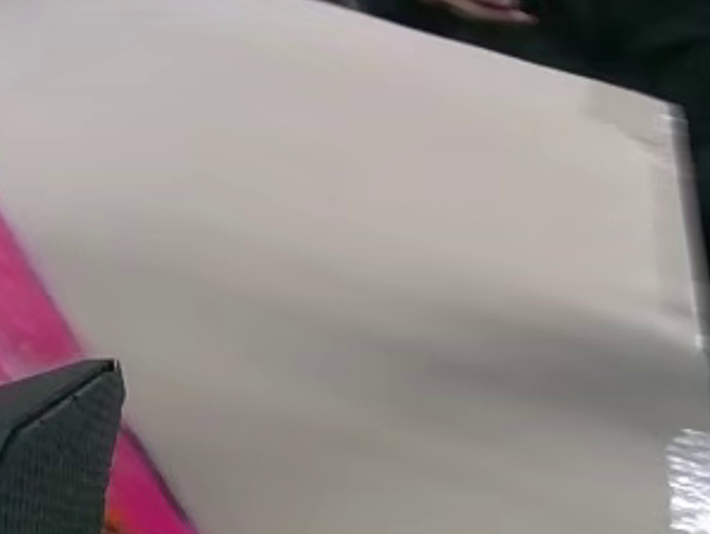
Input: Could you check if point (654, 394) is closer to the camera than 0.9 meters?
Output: Yes.
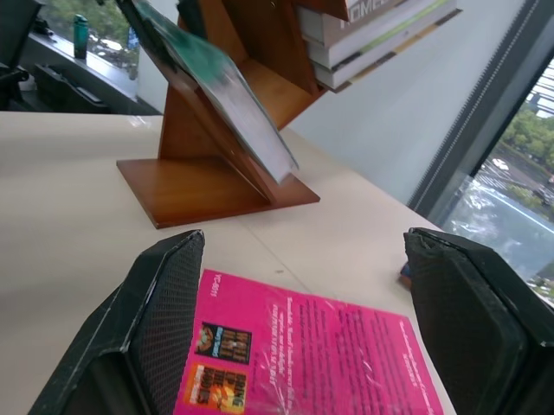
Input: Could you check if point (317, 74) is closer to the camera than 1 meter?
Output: Yes.
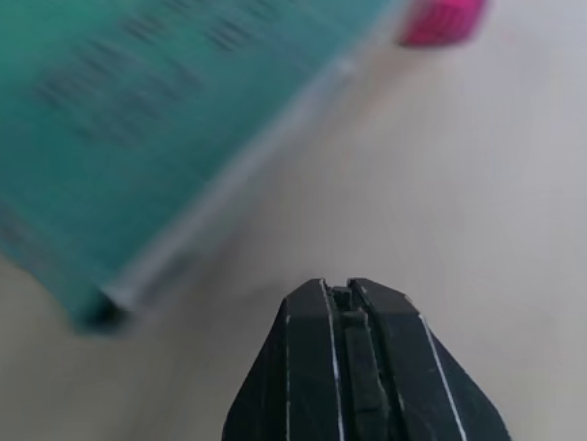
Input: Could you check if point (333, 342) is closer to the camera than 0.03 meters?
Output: No.
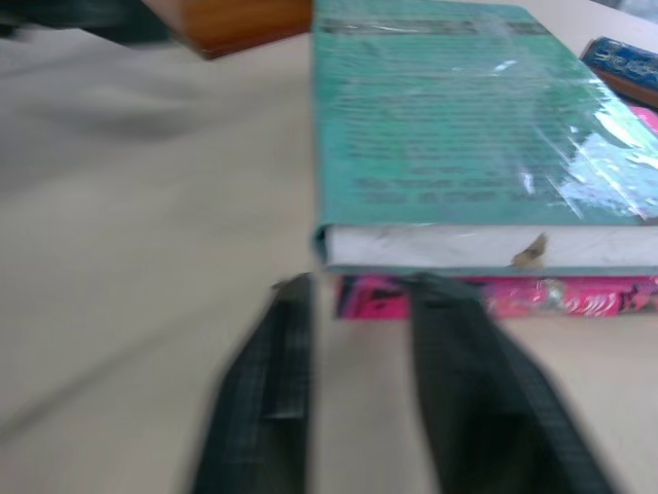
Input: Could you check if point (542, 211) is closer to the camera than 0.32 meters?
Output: Yes.
